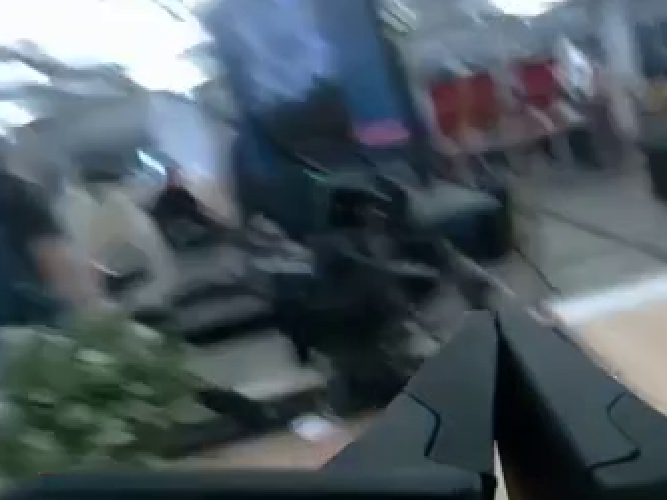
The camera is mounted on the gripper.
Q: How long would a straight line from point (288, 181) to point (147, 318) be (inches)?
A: about 25.3 inches
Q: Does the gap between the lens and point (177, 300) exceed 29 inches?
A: yep
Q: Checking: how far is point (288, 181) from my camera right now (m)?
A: about 0.661 metres
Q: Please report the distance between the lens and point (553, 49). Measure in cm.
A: about 469.1 centimetres
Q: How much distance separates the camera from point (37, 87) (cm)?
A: about 353.5 centimetres
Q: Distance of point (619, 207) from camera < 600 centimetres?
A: yep
